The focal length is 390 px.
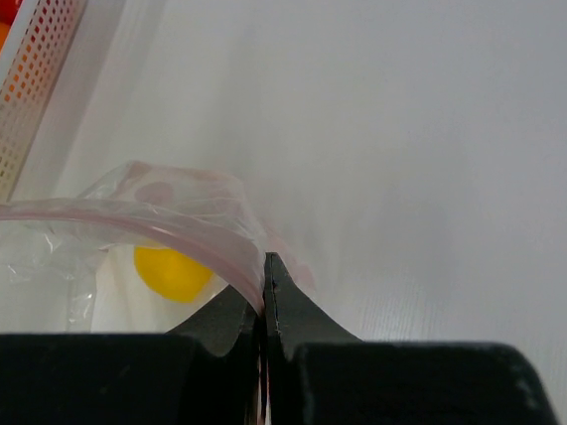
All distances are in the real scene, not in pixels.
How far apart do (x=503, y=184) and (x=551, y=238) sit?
64mm

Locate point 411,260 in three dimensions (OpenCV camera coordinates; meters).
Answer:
(0.119, 0.045, 0.364)

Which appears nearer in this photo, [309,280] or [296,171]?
[309,280]

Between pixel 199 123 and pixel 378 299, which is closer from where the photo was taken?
pixel 378 299

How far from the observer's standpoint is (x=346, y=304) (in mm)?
360

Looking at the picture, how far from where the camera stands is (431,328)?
35.1 cm

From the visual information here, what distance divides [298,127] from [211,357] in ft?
1.22

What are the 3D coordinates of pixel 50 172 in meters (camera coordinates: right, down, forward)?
(-0.248, -0.043, 0.404)

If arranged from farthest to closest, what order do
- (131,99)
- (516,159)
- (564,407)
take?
1. (131,99)
2. (516,159)
3. (564,407)

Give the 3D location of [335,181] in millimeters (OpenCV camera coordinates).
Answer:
(51, -31, 384)

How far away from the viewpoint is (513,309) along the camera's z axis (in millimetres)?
350

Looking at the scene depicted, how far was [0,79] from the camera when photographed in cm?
31.4

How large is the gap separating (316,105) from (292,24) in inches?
4.05

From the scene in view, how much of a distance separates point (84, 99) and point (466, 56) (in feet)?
1.35

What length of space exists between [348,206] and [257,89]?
0.16 meters

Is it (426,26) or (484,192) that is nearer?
(484,192)

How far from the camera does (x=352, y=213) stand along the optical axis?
0.38 meters

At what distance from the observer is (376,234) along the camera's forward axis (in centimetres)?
37.1

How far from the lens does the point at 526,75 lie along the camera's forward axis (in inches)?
15.71

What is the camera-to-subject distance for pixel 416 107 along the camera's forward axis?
15.60 inches

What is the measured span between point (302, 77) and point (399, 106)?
0.345ft

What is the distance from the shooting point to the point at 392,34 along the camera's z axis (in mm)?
416

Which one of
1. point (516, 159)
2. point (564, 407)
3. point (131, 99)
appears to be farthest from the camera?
point (131, 99)
